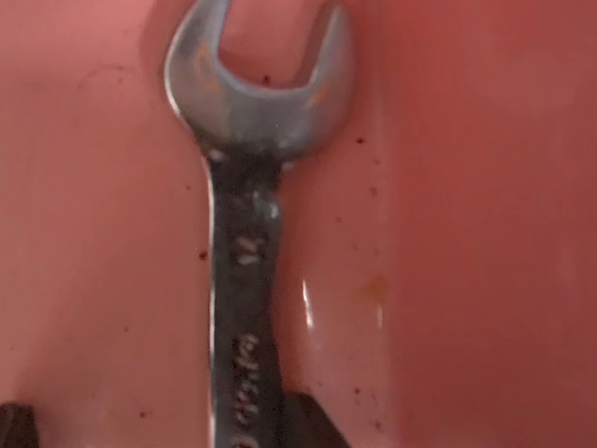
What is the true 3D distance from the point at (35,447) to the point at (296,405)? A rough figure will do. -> 5 centimeters
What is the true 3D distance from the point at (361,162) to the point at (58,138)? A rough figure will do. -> 5 centimeters
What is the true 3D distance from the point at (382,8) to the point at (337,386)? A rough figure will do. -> 6 centimeters
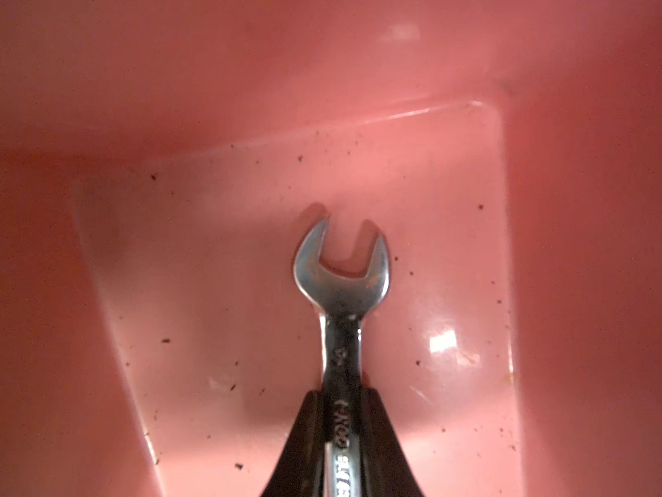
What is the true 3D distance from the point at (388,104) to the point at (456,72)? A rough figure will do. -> 2 centimeters
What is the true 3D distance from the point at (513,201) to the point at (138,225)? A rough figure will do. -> 11 centimeters
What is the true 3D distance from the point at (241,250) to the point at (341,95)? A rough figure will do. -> 5 centimeters
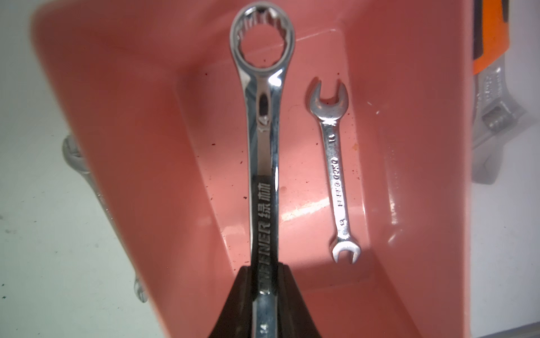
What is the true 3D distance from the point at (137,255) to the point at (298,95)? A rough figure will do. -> 14 centimeters
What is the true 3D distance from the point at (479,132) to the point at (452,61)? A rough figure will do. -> 12 centimeters
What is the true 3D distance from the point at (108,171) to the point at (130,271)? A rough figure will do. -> 17 centimeters
